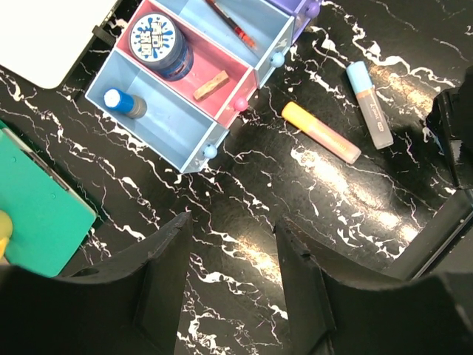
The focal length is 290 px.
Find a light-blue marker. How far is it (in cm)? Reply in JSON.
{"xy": [369, 103], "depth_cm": 37.5}
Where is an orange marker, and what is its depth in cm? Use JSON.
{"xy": [321, 132], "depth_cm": 38.3}
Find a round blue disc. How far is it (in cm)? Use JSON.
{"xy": [157, 43], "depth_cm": 35.2}
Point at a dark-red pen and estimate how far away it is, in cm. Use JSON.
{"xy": [230, 24], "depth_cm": 40.4}
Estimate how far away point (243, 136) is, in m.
0.414
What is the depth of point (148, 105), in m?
0.427
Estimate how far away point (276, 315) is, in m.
0.408
